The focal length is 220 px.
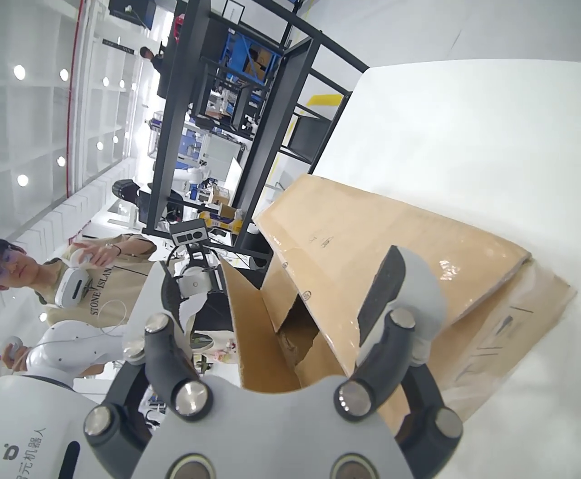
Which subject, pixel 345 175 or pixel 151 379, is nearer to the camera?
pixel 151 379

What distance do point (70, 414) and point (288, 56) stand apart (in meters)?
1.163

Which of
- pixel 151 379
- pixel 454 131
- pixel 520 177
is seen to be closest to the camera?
pixel 151 379

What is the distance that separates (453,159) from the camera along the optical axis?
0.303 metres

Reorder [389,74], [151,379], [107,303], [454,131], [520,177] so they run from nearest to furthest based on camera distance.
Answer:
[151,379]
[520,177]
[454,131]
[389,74]
[107,303]

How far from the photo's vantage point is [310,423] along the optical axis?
5.4cm

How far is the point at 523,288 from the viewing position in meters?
0.109

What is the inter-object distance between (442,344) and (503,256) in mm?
61

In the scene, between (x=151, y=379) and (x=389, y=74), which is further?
(x=389, y=74)

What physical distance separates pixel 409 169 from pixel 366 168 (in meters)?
0.113

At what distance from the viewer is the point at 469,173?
280mm

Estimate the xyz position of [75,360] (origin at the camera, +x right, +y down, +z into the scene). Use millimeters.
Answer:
(-444, 252, 423)

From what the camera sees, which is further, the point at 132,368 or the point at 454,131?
the point at 454,131

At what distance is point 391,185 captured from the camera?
1.308 ft

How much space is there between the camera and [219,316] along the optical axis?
100.7cm

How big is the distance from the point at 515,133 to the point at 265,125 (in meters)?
0.835

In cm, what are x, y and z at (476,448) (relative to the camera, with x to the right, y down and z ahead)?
(20.7, 22.7, 21.0)

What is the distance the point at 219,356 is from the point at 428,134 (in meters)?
1.555

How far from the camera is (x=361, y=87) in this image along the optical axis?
53.9 centimetres

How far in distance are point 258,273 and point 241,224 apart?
0.321 metres

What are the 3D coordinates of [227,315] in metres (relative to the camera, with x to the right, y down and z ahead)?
(-0.280, 0.361, 1.020)

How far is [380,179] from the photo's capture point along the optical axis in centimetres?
42.7

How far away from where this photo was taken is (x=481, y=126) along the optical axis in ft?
0.898
